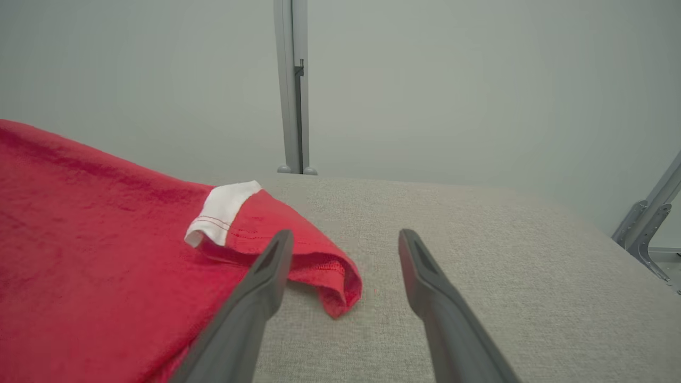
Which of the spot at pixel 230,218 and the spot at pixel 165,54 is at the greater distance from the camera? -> spot at pixel 165,54
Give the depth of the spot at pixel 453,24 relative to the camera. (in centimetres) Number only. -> 53.9
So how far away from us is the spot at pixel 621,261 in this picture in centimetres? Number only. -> 25.3
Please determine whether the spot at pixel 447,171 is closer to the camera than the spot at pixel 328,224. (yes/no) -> No.
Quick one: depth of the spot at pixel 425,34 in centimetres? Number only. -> 55.2
